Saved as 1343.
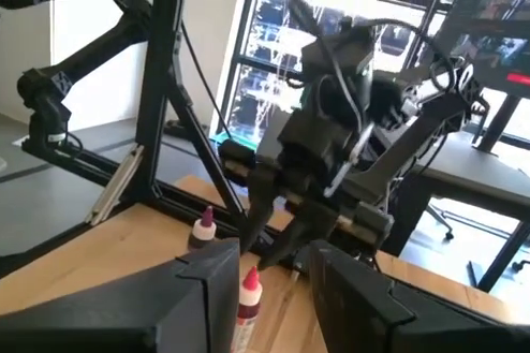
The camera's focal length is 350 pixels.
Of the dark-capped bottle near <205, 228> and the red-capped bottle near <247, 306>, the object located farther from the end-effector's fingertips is the dark-capped bottle.
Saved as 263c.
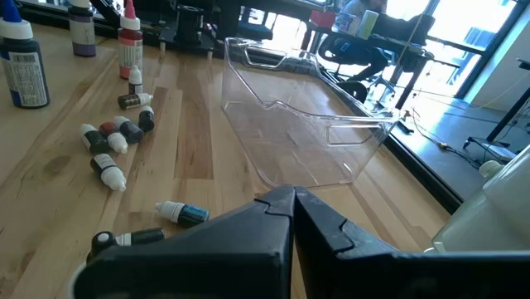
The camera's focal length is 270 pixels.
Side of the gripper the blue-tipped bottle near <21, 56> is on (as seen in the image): left
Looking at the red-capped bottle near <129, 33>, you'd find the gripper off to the right in this shot.
